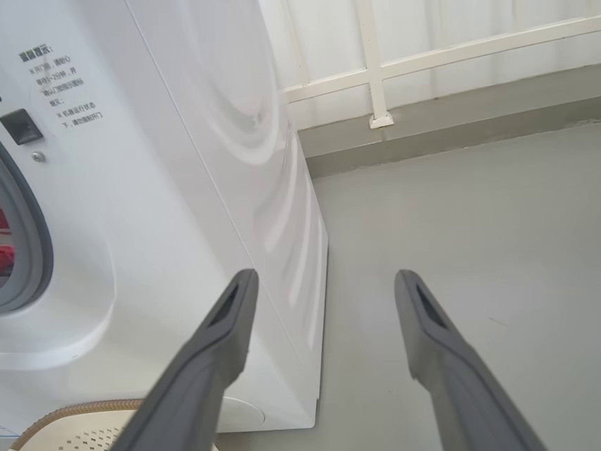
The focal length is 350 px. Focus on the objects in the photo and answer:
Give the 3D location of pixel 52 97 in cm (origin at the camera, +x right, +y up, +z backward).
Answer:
(-14.9, 7.6, -21.5)

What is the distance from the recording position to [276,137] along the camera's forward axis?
528 mm

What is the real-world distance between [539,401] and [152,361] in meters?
0.486

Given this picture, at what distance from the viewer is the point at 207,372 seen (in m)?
0.071

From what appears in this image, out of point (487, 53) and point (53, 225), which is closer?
point (53, 225)

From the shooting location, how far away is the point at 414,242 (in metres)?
0.741

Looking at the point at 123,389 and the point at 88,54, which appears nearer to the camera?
the point at 88,54

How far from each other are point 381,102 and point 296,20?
1.092 feet

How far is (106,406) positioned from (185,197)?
1.136ft

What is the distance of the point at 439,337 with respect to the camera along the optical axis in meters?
0.081

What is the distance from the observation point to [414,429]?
43.8 cm

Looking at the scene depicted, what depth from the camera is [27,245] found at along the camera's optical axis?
31.3cm

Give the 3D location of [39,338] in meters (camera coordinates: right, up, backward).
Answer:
(-0.305, -0.132, -0.400)

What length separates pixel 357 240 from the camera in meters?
0.797

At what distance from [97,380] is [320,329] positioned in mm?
324

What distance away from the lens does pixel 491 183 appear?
0.830 meters

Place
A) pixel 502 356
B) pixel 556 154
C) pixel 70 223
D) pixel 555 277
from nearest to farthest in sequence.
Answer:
pixel 70 223, pixel 502 356, pixel 555 277, pixel 556 154

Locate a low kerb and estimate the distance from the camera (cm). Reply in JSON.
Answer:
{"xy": [501, 99], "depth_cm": 101.7}
